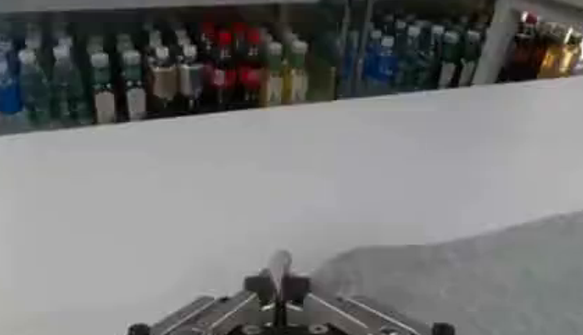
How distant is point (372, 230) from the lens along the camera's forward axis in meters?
0.273

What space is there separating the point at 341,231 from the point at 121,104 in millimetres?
980

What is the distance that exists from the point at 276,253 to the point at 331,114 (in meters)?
0.184

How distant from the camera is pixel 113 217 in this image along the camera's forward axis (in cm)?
25.5

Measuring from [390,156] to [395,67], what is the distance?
1084 mm

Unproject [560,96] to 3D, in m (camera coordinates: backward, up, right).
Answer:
(-0.471, 0.069, 0.260)

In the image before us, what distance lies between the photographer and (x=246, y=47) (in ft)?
3.772

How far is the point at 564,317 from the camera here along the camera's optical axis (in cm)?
23.2

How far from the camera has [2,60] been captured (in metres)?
0.980

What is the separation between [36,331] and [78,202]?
0.091 metres

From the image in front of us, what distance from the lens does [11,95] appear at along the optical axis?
0.975 meters

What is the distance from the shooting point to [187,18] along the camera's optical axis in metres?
1.234

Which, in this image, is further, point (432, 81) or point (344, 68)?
point (432, 81)

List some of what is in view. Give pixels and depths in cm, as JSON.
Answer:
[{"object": "shirt", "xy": [554, 293], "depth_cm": 24.5}]

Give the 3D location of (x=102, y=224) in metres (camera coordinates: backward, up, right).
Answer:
(-0.250, -0.032, -0.107)

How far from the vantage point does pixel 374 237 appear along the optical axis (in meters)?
0.267

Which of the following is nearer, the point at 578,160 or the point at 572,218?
the point at 572,218

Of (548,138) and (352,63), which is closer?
(548,138)
